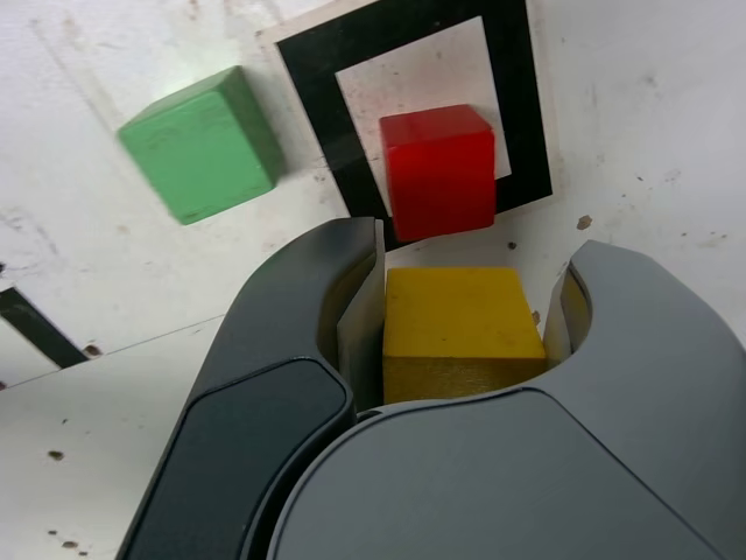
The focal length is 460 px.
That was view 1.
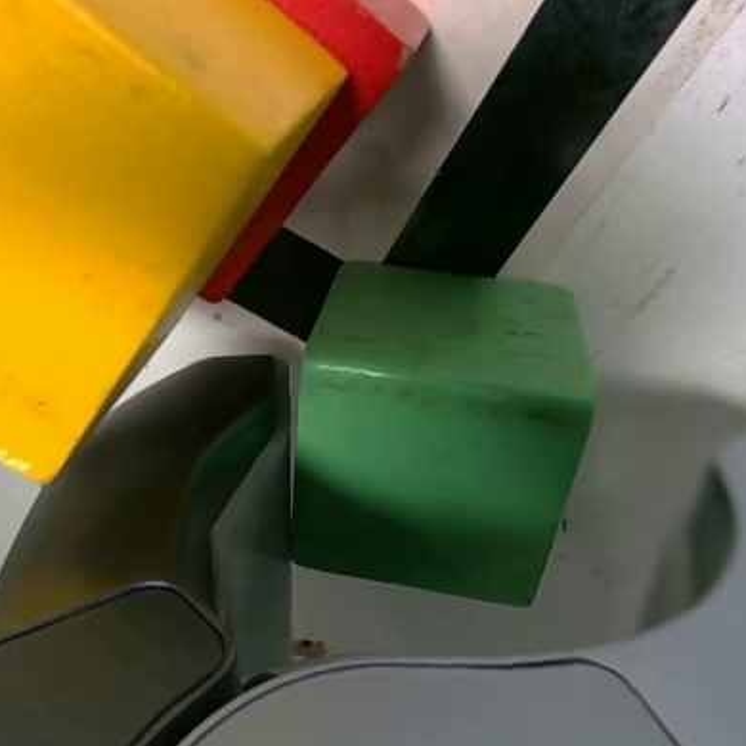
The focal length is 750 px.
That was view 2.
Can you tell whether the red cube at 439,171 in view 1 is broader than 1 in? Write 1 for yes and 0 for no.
1

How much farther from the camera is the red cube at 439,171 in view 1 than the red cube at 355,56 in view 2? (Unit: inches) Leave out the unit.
3.6

